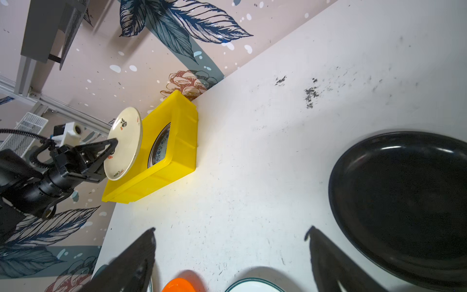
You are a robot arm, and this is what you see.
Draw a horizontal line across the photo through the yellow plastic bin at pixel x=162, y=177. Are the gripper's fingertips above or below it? below
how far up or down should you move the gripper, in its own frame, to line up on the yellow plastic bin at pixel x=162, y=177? down 0.196 metres
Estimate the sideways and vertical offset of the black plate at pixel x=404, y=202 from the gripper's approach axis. right 0.201 metres, down 0.055 metres
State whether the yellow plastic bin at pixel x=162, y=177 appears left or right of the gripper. left
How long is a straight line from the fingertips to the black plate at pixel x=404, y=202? 0.222 metres
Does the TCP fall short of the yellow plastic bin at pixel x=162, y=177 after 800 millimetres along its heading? no
